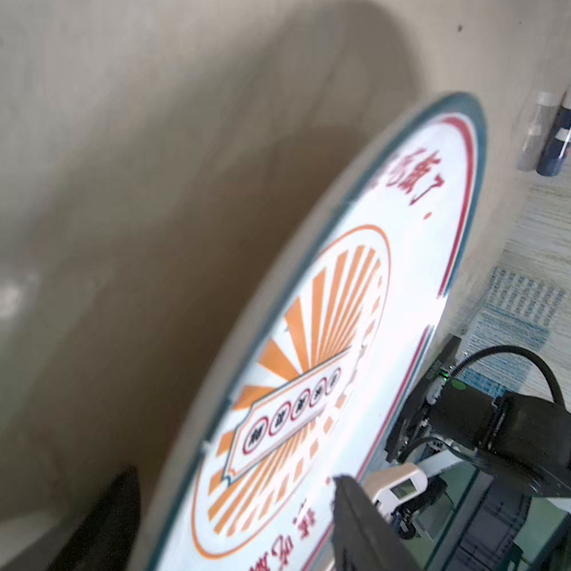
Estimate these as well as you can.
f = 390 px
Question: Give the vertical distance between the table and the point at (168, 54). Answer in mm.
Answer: 0 mm

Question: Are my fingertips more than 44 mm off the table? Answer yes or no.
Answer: No

